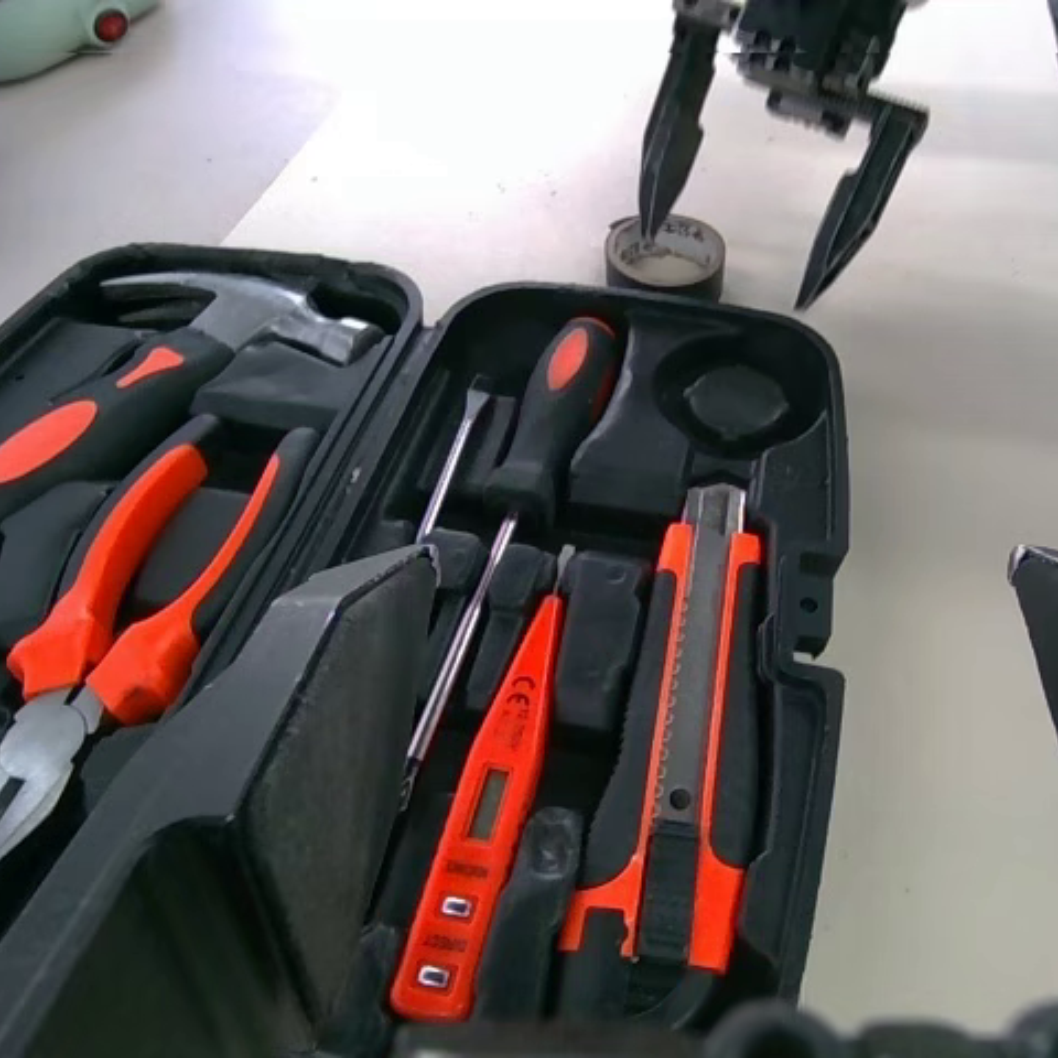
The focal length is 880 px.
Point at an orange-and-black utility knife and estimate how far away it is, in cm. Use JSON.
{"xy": [651, 920], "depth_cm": 18.8}
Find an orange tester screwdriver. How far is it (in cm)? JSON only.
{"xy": [435, 975], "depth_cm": 17.9}
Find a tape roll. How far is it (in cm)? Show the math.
Pixel: (686, 258)
Opposite edges: (605, 245), (725, 262)
Size in pixels = √((725 − 605)² + (262 − 245)²) = 121 px
Physical size ≈ 5.0 cm
Depth = focal length × physical size ÷ size in pixels = 880 × 5.0 ÷ 121 = 36.4 cm
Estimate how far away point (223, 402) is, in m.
0.280
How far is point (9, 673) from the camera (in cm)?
22.4
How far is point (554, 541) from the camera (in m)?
0.262
